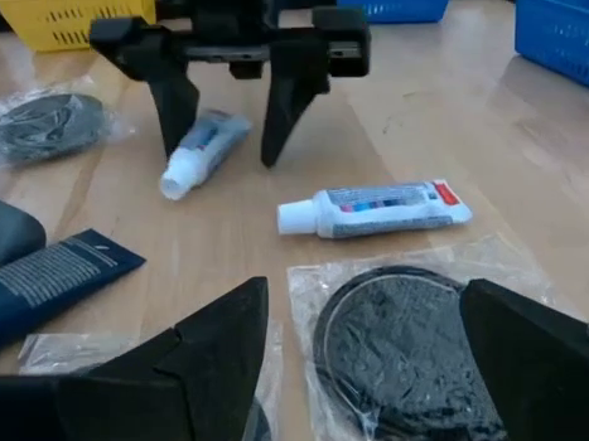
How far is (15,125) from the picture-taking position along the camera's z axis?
12.21 inches

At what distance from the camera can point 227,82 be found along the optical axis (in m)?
0.389

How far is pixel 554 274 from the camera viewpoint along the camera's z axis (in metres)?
0.187

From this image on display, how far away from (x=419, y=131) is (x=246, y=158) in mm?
127

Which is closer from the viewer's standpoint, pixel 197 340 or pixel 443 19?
pixel 197 340

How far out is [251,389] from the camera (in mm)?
92

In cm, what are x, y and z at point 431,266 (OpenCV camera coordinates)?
(6.7, 2.2, 19.5)

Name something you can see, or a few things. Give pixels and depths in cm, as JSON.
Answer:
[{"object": "white tube", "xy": [201, 148], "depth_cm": 25.7}, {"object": "table", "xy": [524, 194], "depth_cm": 23.4}]

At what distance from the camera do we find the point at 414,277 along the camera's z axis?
0.182 metres

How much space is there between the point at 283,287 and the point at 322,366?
4.6 cm

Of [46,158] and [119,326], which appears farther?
[46,158]

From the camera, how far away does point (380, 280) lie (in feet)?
0.599

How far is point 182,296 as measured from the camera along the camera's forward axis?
7.64 inches

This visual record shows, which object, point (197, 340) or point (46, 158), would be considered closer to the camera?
point (197, 340)

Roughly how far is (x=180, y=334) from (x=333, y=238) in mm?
147

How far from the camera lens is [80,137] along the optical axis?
0.306 m

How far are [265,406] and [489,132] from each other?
0.246 metres

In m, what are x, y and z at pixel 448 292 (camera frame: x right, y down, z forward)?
(0.067, 0.031, 0.173)
